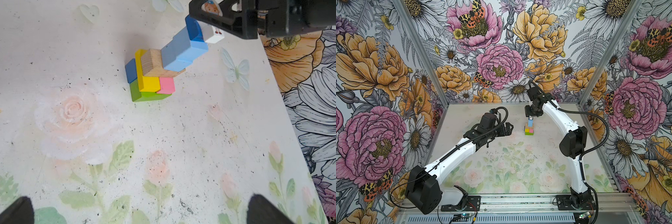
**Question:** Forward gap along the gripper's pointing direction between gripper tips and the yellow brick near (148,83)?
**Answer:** roughly 23.2 cm

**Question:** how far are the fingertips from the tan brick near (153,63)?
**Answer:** roughly 22.6 cm

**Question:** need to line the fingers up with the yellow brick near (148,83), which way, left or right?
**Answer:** right

